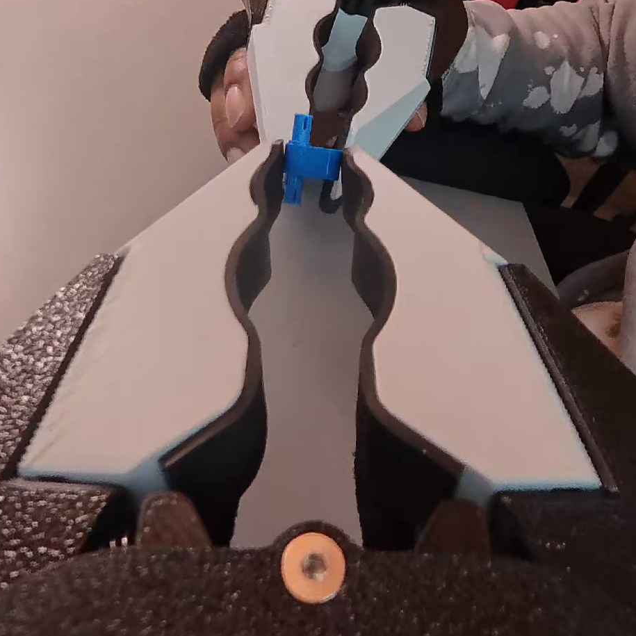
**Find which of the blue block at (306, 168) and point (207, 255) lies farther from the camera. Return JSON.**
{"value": "blue block at (306, 168)"}

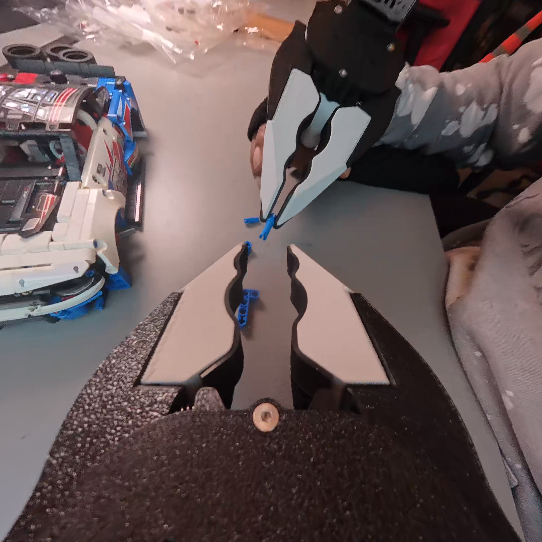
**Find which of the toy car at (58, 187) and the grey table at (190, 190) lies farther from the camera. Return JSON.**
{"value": "grey table"}

